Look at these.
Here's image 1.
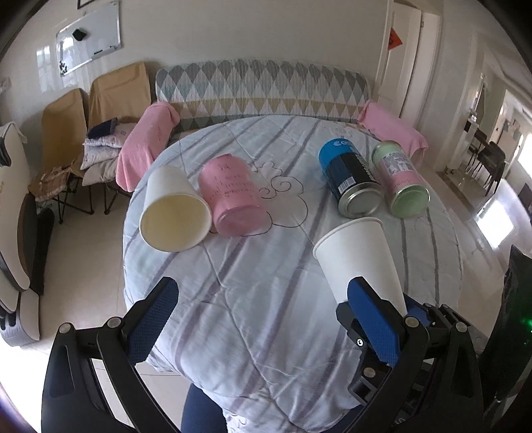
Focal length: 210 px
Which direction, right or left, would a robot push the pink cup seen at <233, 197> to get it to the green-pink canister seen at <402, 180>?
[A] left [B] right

[B] right

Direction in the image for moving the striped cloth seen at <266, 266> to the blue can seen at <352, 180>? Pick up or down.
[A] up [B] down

[A] up

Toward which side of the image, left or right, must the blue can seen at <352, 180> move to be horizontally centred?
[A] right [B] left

[B] left

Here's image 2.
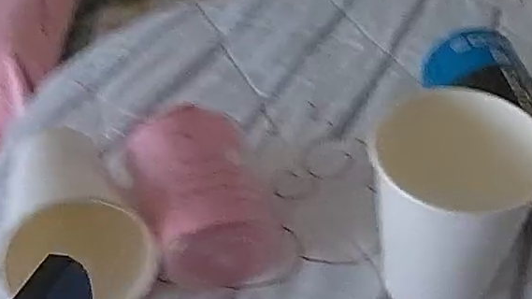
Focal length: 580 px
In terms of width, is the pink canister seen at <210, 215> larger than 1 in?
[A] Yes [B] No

[A] Yes

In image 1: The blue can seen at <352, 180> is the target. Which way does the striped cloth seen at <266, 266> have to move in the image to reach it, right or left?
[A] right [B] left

[A] right

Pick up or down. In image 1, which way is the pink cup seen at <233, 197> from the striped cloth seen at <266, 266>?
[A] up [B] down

[A] up

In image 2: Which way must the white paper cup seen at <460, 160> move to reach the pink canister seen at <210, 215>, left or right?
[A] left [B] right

[A] left

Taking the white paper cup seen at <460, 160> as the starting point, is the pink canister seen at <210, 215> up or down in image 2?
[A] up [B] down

[B] down

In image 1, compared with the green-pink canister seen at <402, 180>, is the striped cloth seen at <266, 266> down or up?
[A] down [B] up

[A] down

